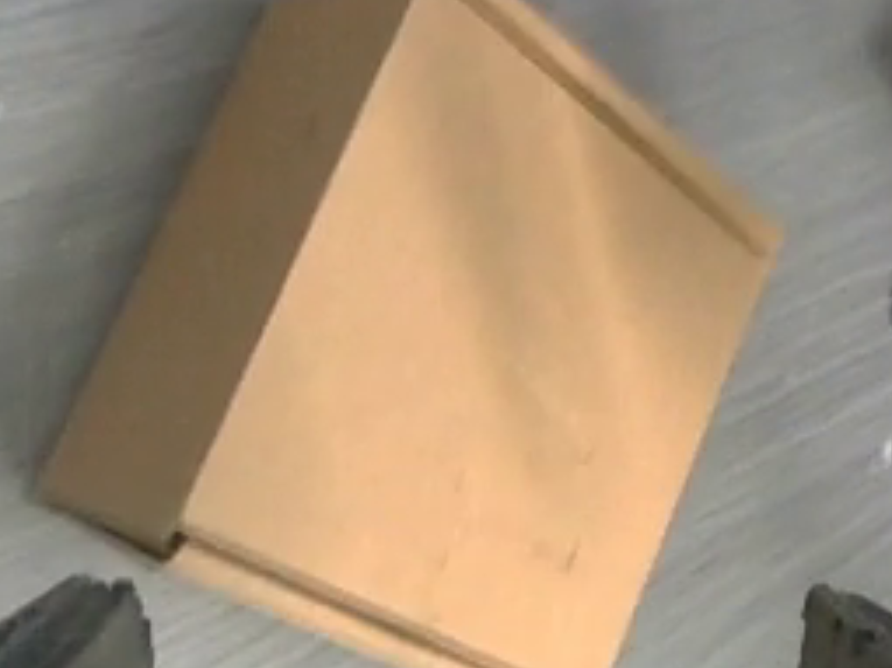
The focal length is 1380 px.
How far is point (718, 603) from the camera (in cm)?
38.2
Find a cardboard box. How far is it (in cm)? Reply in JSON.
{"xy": [400, 393], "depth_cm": 23.3}
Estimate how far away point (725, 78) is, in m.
0.360
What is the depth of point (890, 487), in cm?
42.7
